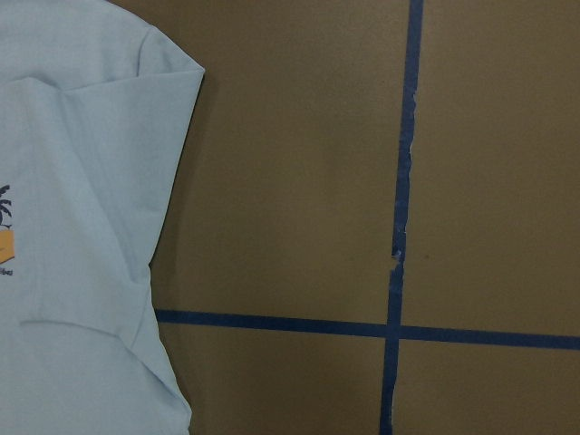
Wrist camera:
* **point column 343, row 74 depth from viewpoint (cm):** 31
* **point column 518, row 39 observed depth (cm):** 30
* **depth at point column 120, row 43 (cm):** 32
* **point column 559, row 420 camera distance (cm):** 30
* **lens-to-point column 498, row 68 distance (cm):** 30
